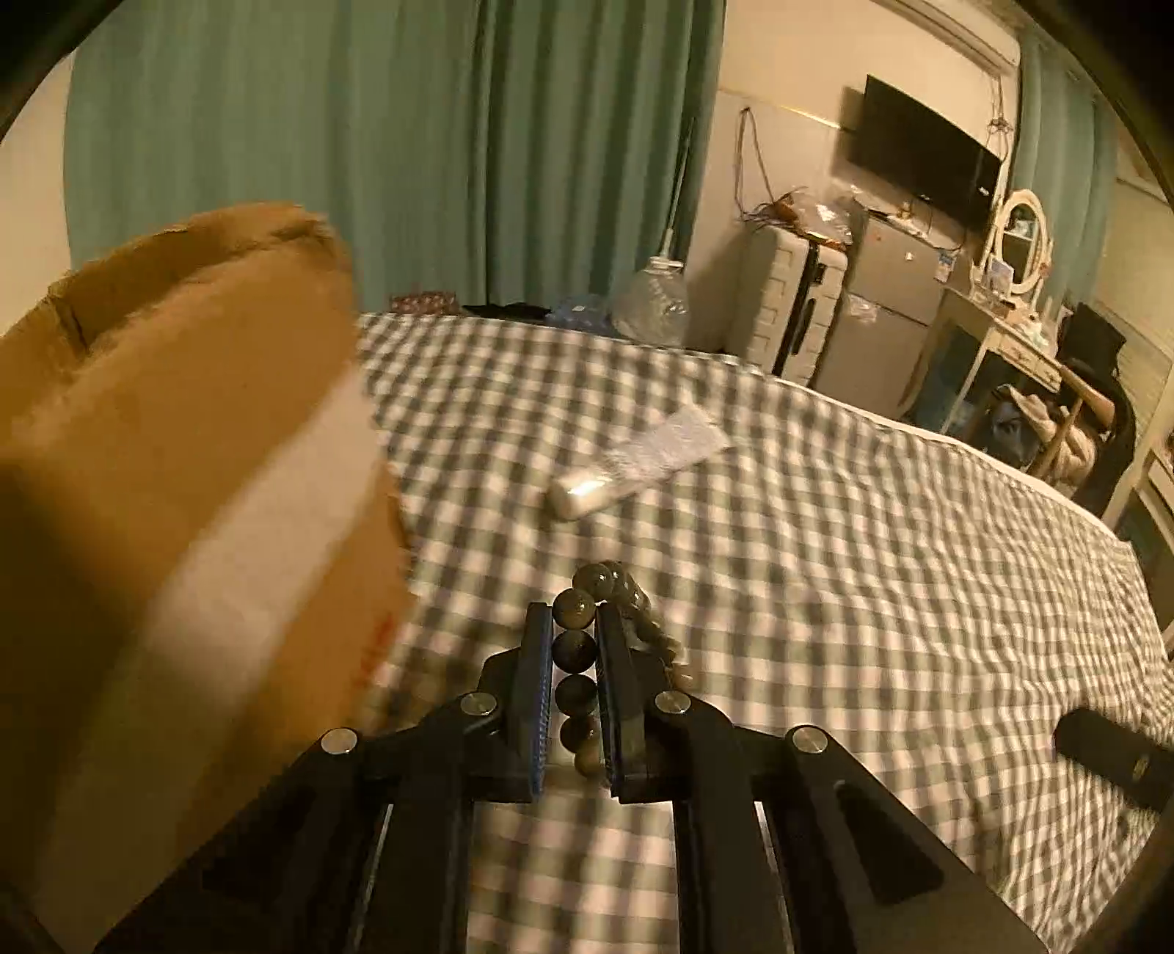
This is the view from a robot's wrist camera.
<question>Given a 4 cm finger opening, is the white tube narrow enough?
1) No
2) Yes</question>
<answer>2</answer>
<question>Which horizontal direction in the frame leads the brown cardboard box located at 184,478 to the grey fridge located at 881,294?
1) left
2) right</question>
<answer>2</answer>
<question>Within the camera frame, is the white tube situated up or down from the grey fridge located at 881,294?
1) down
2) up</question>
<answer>1</answer>
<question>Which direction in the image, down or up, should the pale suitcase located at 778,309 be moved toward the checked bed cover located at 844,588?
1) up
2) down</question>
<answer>2</answer>
